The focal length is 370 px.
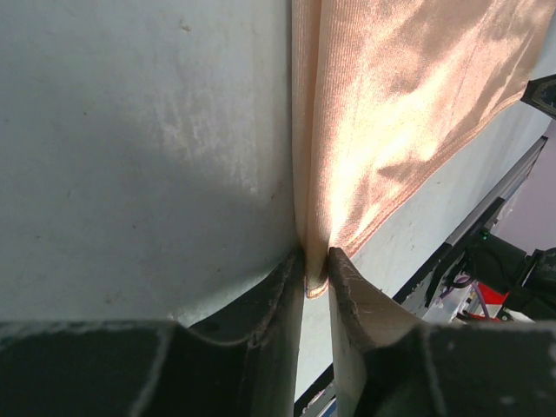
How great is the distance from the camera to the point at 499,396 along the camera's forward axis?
0.093 ft

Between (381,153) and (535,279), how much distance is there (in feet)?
1.150

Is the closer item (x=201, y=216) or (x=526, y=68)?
(x=201, y=216)

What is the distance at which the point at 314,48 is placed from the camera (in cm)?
9.7

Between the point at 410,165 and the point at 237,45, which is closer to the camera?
the point at 237,45

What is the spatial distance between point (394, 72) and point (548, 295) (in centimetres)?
38.0

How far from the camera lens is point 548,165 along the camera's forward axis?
63.4 centimetres

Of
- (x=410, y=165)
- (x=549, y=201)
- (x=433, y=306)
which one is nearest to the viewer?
(x=410, y=165)

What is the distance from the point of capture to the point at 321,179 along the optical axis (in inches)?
4.85

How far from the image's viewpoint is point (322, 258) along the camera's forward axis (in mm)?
144

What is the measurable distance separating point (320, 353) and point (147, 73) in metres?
0.210

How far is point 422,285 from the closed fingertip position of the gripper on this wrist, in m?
0.277

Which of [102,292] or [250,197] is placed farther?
[250,197]

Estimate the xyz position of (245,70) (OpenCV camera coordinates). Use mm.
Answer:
(-8, -33, 89)

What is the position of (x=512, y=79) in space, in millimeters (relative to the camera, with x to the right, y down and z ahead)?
(163, -90, 245)

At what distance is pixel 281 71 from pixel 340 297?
60 mm

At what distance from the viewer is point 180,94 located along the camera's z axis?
0.081m

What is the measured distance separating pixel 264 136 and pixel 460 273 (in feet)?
1.408

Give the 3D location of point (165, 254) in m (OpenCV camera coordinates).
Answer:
(-0.029, 0.012, 0.100)

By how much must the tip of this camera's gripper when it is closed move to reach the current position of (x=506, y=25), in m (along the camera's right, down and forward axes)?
(0.114, -0.121, 0.047)

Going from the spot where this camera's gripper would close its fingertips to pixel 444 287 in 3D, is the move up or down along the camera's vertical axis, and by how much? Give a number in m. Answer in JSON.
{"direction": "down", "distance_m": 0.074}

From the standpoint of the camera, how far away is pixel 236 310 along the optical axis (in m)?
0.085

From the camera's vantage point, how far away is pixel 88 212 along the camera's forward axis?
3.11 inches

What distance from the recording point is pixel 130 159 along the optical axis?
8.0 centimetres

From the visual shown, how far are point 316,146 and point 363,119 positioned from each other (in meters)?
0.027

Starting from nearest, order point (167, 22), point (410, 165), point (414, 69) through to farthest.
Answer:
point (167, 22), point (414, 69), point (410, 165)

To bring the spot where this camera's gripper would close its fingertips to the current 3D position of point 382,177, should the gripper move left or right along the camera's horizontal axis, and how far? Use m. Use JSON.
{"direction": "right", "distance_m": 0.034}
